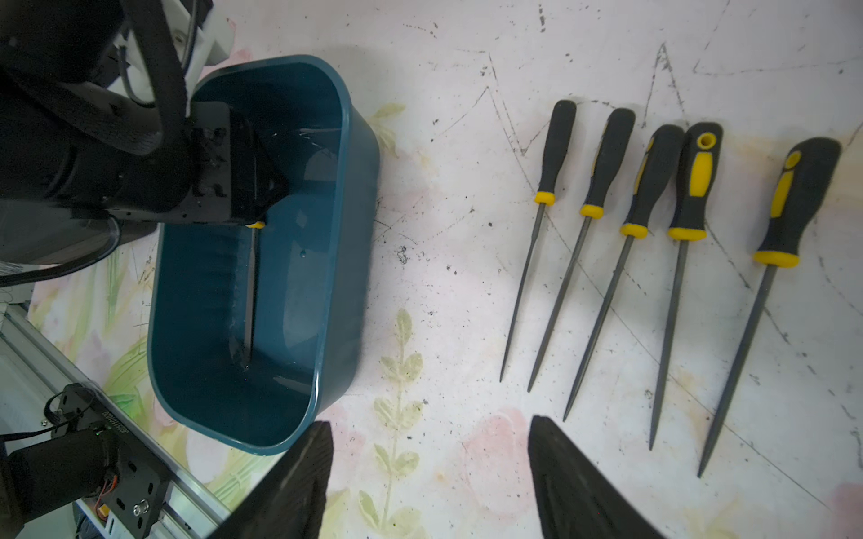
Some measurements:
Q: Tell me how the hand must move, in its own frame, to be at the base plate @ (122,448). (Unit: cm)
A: left: 33.0 cm, down: 22.3 cm, forward: 14.2 cm
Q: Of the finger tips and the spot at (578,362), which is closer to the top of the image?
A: the spot at (578,362)
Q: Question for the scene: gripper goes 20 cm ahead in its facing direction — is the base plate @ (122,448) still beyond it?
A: no
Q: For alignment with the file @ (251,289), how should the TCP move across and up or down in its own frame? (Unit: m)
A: left: 0.166 m, down: 0.057 m
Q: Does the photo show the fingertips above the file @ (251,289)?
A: no
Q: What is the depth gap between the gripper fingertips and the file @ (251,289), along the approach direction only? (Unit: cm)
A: around 17.8 cm
